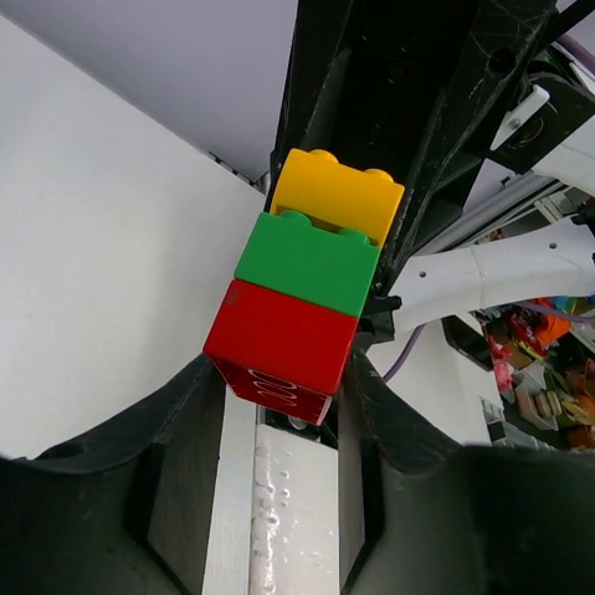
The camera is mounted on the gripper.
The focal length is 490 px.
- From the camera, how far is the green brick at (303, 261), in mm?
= 115
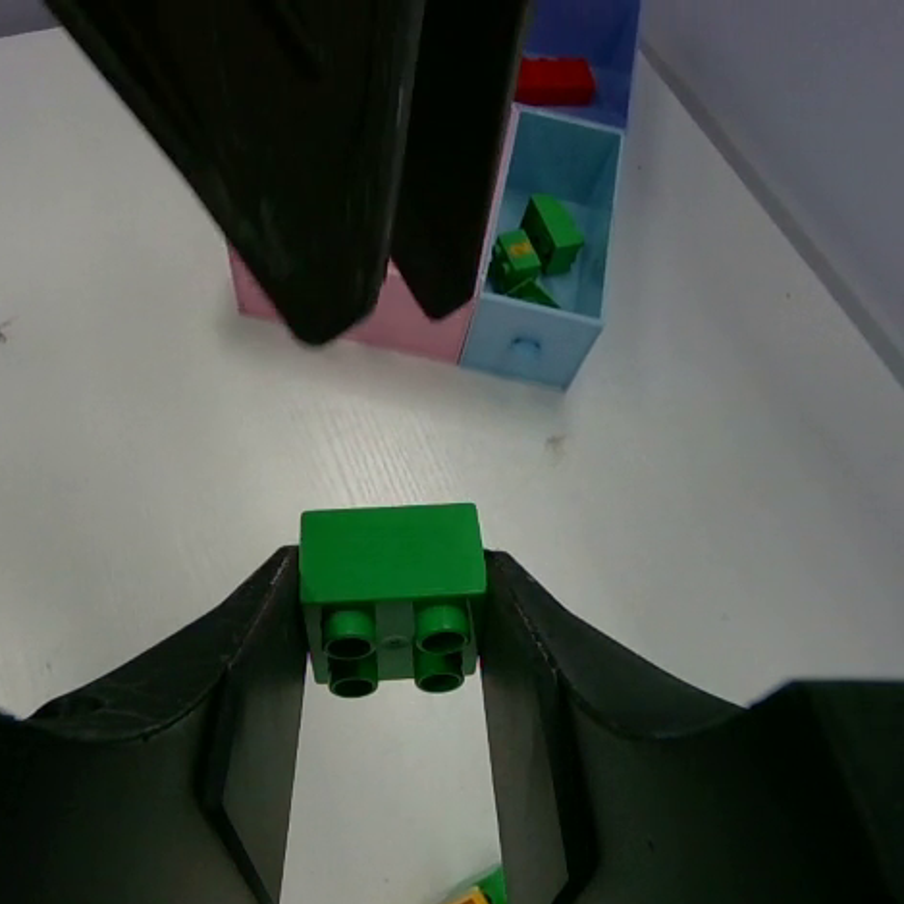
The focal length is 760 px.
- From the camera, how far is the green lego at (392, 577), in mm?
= 127
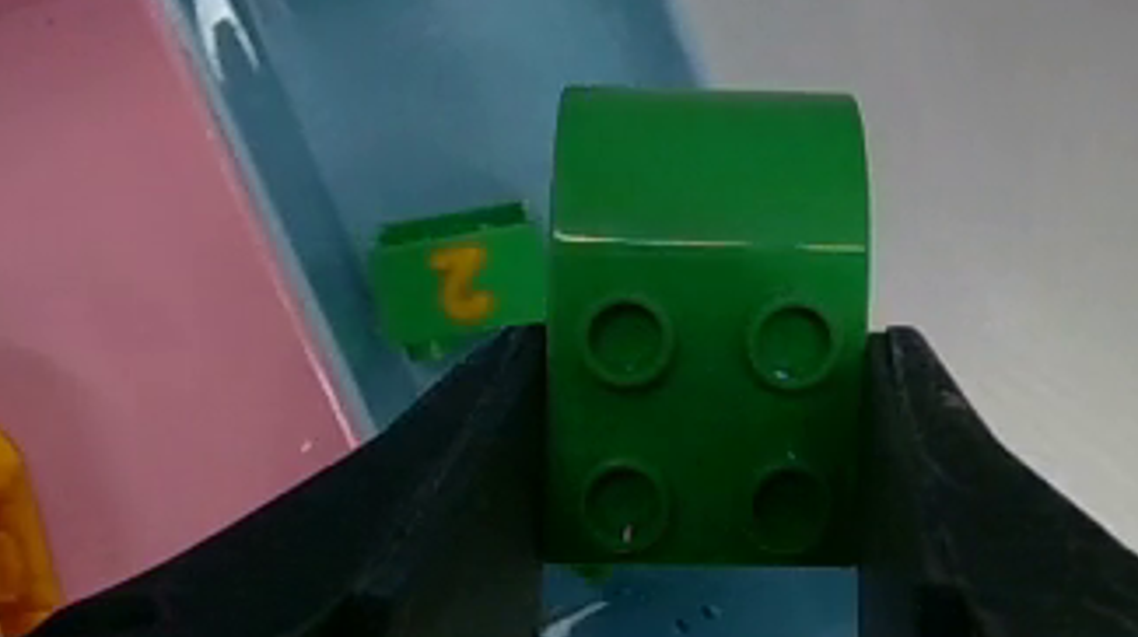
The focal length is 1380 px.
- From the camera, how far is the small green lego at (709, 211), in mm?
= 129
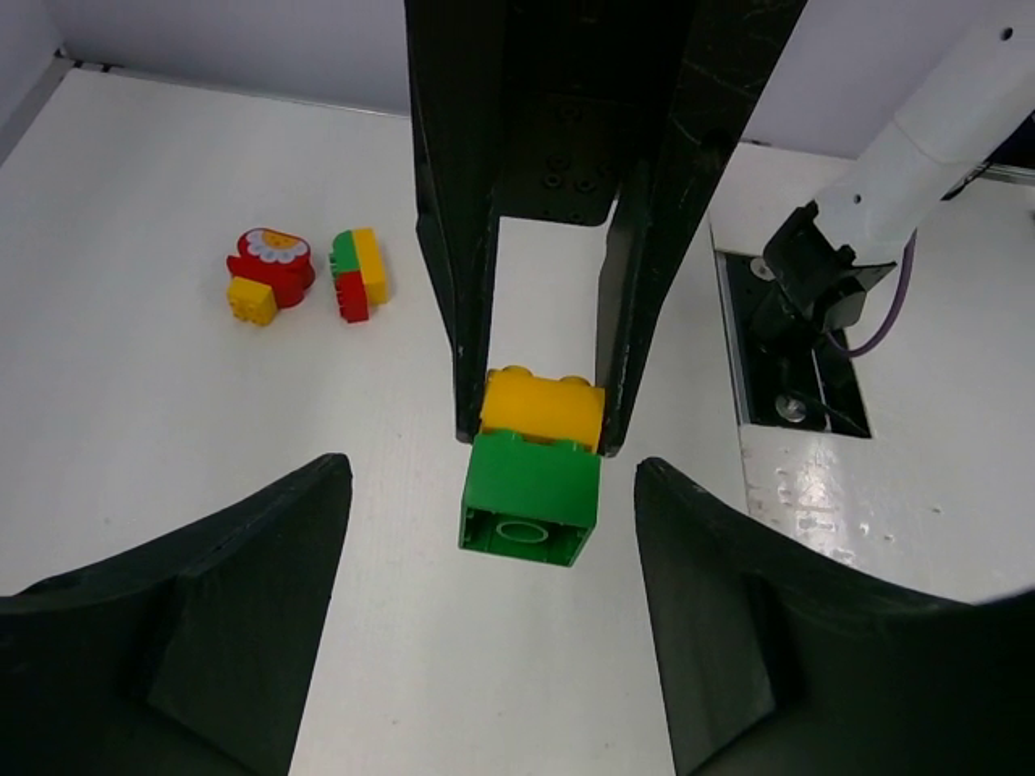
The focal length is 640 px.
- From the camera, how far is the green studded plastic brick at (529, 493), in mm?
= 145
